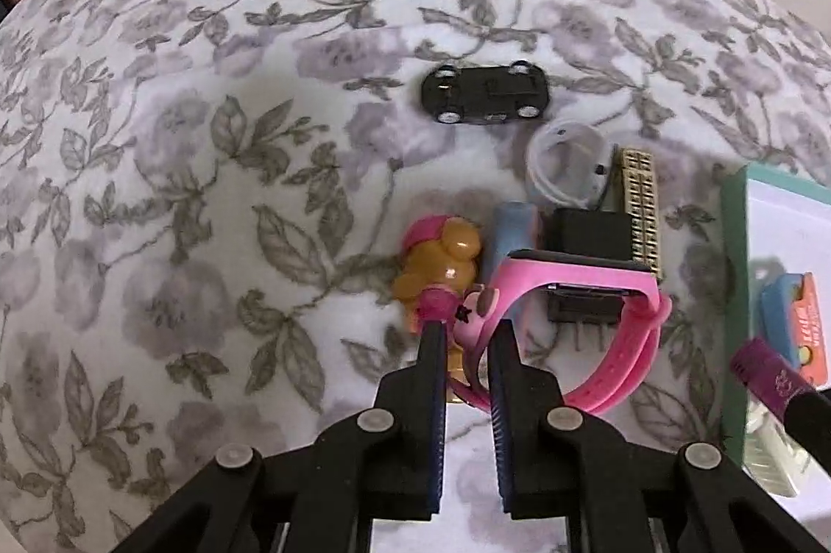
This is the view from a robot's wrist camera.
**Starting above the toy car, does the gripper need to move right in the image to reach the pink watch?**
yes

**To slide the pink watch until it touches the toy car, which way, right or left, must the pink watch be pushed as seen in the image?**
left

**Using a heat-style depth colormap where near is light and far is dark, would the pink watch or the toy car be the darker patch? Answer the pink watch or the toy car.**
the toy car

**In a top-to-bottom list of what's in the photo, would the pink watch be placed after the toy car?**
yes

